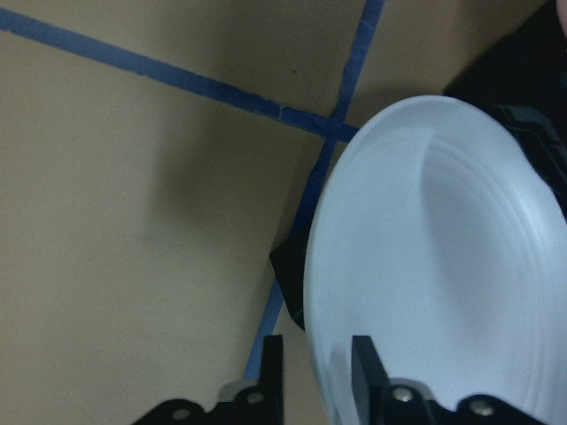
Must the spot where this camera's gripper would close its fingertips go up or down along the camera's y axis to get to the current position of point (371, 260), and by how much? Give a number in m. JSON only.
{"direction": "up", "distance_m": 0.034}

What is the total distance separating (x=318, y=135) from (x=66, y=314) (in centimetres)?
17.7

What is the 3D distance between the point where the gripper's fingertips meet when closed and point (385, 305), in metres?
0.07

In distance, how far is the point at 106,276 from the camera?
233 millimetres

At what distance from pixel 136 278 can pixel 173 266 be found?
22 mm

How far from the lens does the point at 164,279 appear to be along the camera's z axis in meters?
0.24

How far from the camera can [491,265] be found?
0.776 feet

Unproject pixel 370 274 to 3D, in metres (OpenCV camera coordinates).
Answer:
(0.043, 0.030, 0.208)

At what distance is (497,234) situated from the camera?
23.3cm

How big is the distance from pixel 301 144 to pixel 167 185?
0.255ft

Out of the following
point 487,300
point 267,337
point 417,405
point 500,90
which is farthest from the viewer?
point 487,300

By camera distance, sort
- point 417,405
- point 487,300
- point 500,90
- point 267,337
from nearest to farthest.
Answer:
point 417,405
point 267,337
point 500,90
point 487,300

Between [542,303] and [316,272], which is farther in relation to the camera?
[542,303]

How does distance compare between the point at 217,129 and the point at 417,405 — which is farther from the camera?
the point at 217,129

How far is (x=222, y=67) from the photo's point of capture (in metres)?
0.21

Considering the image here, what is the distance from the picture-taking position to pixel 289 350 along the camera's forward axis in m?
0.27

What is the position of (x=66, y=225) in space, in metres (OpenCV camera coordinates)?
(-0.118, 0.006, 0.222)

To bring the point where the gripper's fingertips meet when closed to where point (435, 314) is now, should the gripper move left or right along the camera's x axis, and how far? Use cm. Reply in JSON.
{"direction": "right", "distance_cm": 7.0}

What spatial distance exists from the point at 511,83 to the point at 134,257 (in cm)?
22.3

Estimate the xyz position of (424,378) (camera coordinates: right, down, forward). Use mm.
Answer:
(73, 87, 216)

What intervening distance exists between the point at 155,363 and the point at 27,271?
0.296 ft

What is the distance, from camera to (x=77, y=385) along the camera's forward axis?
0.25 m

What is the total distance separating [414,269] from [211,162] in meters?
0.12

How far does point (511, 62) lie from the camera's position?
219 millimetres

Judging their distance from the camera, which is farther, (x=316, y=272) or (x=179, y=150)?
(x=179, y=150)

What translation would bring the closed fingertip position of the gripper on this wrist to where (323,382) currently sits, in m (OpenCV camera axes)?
(0.003, 0.009, 0.002)

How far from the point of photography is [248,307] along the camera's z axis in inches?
9.95
